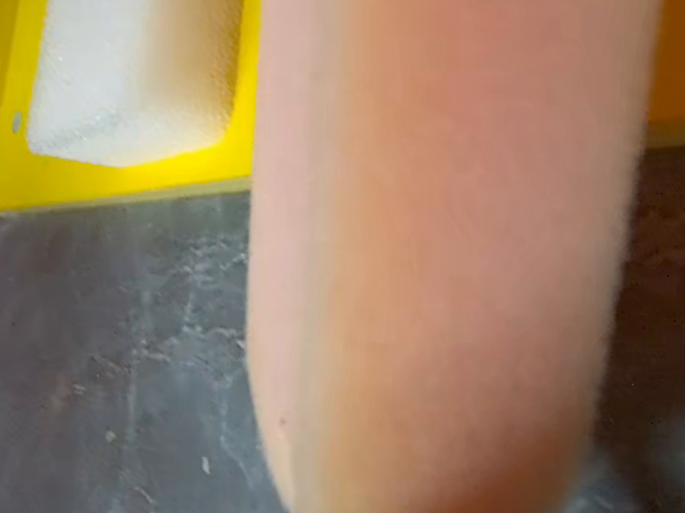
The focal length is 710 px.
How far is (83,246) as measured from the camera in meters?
0.276

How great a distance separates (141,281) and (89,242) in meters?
0.049

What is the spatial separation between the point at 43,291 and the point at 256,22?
0.578 ft

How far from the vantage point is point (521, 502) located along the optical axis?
75 millimetres

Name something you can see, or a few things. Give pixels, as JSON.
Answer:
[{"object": "peach sponge", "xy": [472, 48]}]

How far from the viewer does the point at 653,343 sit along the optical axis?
4.03 inches

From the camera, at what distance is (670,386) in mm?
101

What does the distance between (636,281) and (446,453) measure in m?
0.049

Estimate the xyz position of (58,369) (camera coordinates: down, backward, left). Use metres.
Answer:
(0.035, -0.279, 0.101)

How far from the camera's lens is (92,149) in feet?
0.630

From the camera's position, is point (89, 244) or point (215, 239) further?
point (89, 244)

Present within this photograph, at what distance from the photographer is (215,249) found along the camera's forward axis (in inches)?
7.93

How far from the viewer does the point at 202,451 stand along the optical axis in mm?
196

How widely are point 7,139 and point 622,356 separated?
300mm

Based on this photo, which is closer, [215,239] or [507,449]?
[507,449]

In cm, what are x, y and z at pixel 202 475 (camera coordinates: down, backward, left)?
(4.9, -19.5, 3.4)

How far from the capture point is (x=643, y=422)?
0.104 m
